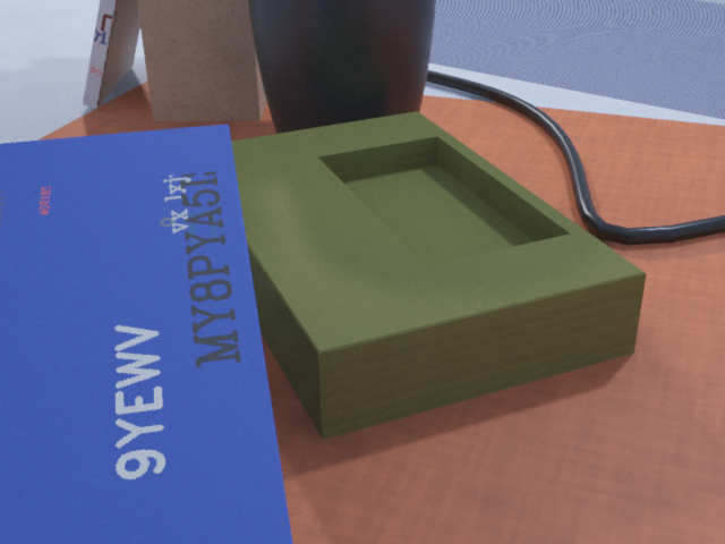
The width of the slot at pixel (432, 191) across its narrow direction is 0.049 meters.
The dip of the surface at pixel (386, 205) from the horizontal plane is 0°.
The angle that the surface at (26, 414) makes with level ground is 16°.
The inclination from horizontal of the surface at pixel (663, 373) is 0°.
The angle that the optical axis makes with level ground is 29°.
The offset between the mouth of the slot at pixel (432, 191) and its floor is 0.012 meters.
